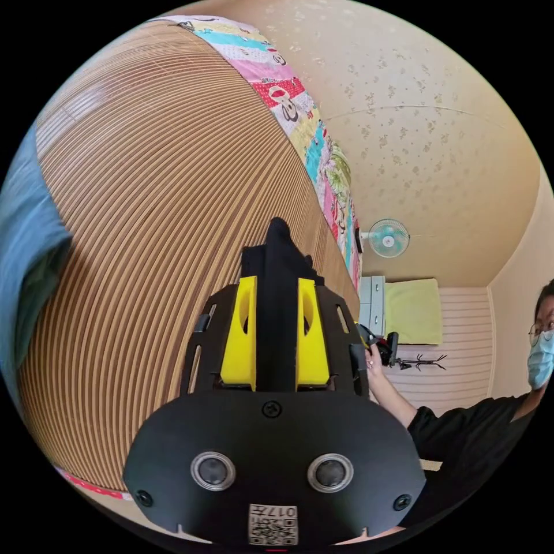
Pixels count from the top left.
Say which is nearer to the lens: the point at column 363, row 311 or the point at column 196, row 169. the point at column 196, row 169
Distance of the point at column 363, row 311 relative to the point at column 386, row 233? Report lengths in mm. approx. 1131 mm
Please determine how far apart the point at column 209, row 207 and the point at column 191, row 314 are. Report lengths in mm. approx. 124 mm
